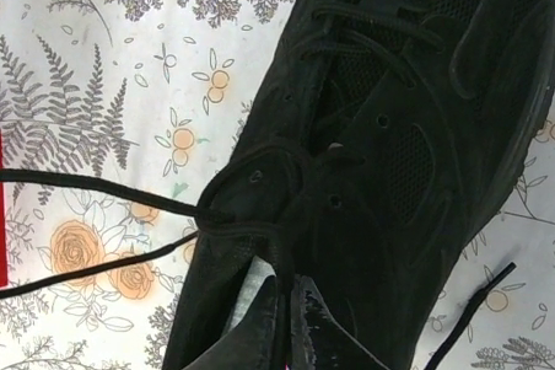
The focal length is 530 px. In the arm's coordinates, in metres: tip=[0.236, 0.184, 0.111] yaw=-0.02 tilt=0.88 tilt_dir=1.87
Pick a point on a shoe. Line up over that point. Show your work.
Shoe: pixel (400, 105)
Spot straight below the gripper: (374, 247)
Offset right in the picture ≈ 0.026 m
Offset up in the picture ≈ 0.054 m
Picture right, in the arm's axes = (cos(yaw), sin(yaw)) = (cos(-0.02), sin(-0.02)) = (1.000, -0.020)
Picture up, in the arm's axes = (-sin(yaw), cos(yaw)) = (0.020, 1.000)
Move = offset right × picture right + offset up × picture up = 0.026 × (1.000, -0.020) + 0.054 × (0.020, 1.000) = (0.027, 0.053) m
New position = tip + move = (0.236, 0.184) + (0.027, 0.053) = (0.263, 0.237) m
Length of the move = √(0.027² + 0.053²) = 0.059 m
Lined up already (within 0.02 m)? 0.059 ≥ 0.02, so no
